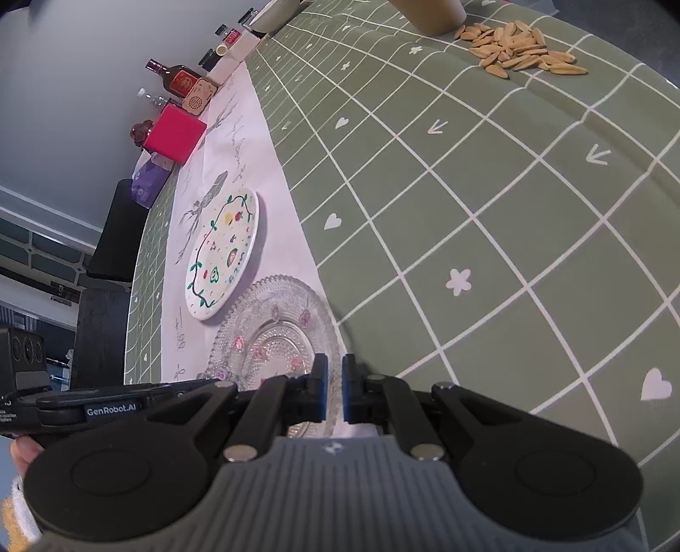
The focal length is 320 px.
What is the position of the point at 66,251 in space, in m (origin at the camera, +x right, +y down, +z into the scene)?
(-1.459, -0.189, 1.262)

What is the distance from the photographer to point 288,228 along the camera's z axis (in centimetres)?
25.5

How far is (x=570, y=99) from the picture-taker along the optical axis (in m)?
0.12

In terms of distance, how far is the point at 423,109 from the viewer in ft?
0.64

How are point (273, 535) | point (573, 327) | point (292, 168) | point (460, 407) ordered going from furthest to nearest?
point (292, 168), point (573, 327), point (460, 407), point (273, 535)

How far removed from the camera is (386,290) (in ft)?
0.57

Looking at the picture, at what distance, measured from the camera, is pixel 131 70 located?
2.249 feet

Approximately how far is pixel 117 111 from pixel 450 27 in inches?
42.74

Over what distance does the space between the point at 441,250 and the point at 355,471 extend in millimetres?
128

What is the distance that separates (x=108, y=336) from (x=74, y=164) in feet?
2.64

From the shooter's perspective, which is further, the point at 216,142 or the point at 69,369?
the point at 69,369

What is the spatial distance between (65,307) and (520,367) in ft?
7.46

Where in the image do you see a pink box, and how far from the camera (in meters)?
(174, 134), 0.618 meters

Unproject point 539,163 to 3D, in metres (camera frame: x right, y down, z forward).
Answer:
(0.104, -0.062, 0.128)

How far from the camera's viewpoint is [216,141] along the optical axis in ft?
1.68

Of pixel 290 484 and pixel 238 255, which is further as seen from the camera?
pixel 238 255

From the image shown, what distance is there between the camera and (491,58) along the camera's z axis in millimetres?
160

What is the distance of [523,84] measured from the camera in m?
0.14
